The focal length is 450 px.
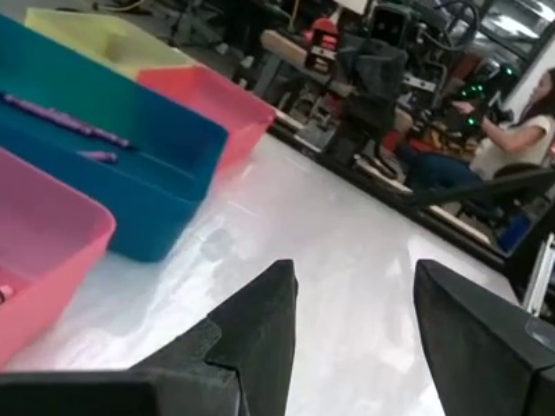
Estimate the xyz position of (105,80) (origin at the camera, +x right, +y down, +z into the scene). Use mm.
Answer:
(-181, -136, 490)

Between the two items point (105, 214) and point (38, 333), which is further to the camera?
point (105, 214)

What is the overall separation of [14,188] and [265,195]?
323 mm

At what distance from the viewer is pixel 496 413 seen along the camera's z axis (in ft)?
0.21

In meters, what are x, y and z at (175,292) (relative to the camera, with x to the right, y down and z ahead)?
(-0.075, 0.063, 0.340)

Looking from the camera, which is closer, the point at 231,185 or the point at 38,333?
the point at 38,333

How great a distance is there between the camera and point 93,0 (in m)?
3.50

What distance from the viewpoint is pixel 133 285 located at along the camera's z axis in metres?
0.33

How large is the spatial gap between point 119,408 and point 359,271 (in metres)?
0.51

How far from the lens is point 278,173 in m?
0.67

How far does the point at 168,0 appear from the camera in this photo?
12.515 feet

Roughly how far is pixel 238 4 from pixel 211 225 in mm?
3493

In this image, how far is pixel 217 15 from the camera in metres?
3.63

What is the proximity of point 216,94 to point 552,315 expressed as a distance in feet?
2.24

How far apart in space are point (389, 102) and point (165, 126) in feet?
1.01

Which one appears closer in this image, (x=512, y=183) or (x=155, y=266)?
(x=155, y=266)

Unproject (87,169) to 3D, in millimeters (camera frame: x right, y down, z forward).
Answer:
(-130, -27, 321)

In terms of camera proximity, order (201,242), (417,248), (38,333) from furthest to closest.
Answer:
(417,248) → (201,242) → (38,333)

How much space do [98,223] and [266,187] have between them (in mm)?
336

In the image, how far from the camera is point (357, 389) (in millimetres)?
349

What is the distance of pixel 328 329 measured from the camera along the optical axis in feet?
1.31

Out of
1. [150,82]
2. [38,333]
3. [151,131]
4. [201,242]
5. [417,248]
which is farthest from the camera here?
[417,248]

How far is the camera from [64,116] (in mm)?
482
